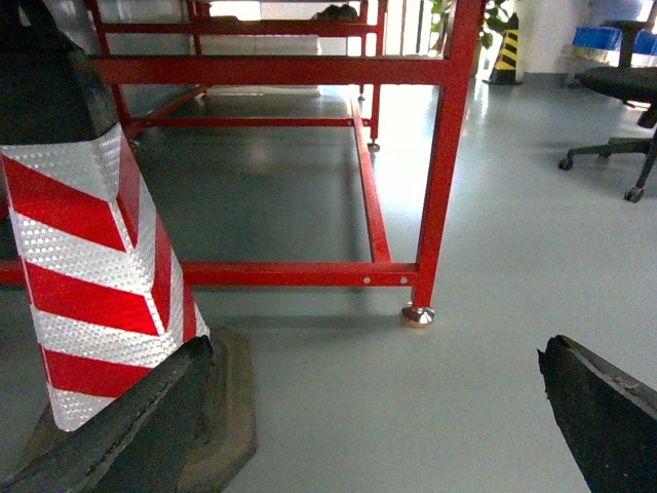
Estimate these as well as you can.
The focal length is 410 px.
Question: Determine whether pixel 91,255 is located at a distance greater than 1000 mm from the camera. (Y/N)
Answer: N

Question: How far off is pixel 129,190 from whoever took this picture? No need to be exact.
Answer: Looks like 525 mm.

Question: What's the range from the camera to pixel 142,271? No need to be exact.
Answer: Around 526 mm.

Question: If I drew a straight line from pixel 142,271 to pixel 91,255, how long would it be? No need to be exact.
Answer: Around 60 mm, point to point.

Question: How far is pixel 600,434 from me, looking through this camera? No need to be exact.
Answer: The depth is 81 mm.

